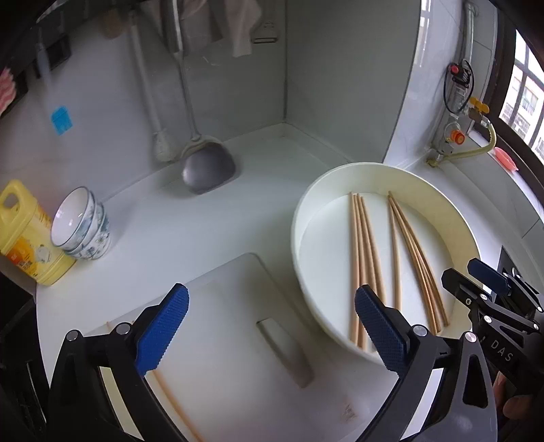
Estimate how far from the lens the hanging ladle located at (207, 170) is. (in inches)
13.0 in.
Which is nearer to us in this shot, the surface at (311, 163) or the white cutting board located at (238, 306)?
The white cutting board located at (238, 306).
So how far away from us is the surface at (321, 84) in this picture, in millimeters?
313 mm.
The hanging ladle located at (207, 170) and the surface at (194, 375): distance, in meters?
0.305 m.
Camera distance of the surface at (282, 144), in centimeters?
45.3 cm.
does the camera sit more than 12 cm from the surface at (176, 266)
Yes.
